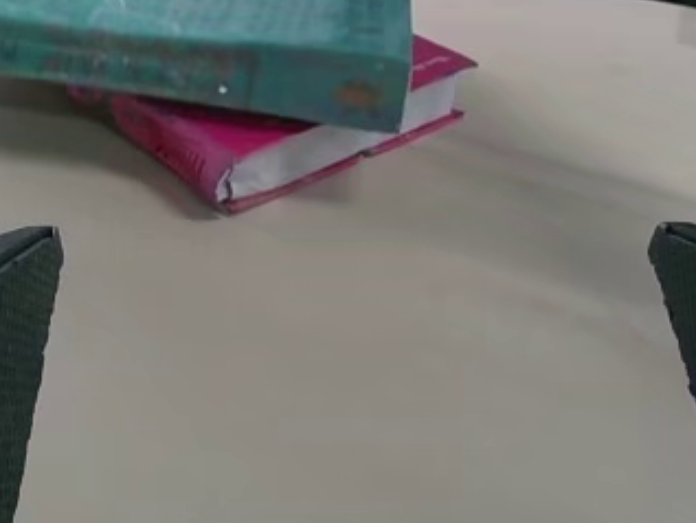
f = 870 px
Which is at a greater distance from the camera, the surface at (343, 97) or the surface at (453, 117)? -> the surface at (453, 117)
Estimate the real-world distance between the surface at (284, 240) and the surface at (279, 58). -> 7.2cm
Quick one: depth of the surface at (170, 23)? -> 33.2cm
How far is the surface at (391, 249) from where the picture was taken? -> 32.3cm
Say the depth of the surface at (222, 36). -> 32.7cm
